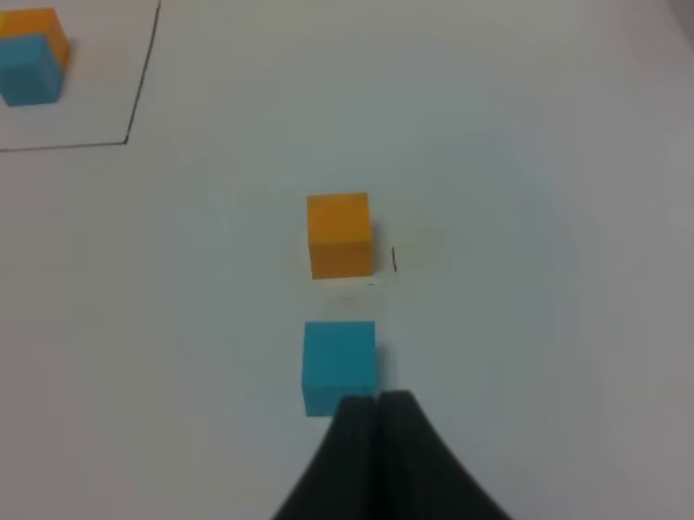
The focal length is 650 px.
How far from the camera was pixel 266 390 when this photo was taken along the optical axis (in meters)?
0.383

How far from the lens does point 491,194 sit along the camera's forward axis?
18.53 inches

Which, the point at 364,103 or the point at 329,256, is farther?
the point at 364,103

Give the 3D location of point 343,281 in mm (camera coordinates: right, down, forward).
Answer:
(-1, 11, 430)

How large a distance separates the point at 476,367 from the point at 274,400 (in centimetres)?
12.0

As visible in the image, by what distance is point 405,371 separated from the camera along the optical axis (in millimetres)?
388

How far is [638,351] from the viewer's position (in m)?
0.388

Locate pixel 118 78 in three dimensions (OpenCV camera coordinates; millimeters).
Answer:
(-191, -157, 557)

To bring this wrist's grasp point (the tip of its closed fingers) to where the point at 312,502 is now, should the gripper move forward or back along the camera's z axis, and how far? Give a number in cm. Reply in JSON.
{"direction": "back", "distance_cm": 3.8}

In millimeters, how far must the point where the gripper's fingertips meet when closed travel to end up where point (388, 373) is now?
270

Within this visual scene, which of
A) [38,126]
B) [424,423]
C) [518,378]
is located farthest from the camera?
[38,126]

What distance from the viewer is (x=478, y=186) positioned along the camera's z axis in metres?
0.476

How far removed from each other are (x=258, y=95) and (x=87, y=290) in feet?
0.710

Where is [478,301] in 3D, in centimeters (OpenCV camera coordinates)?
(8.5, 2.4, 41.5)

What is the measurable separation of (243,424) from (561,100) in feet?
1.177

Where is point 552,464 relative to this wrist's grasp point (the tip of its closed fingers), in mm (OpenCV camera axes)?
(106, 75, 230)

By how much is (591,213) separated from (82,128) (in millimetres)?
390

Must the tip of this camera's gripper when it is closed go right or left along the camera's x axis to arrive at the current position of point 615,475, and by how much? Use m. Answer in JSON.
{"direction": "right", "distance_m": 0.136}

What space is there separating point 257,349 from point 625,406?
21.4 cm

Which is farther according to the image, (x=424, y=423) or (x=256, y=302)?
(x=256, y=302)

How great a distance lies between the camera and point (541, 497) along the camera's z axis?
1.112 feet

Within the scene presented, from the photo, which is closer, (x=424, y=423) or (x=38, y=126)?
(x=424, y=423)

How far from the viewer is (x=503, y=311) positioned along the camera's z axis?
0.410 meters

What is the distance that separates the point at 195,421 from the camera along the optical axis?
373mm

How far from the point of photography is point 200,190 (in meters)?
0.482

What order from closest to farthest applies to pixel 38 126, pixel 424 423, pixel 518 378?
pixel 424 423, pixel 518 378, pixel 38 126

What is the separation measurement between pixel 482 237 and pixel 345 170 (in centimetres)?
11.6
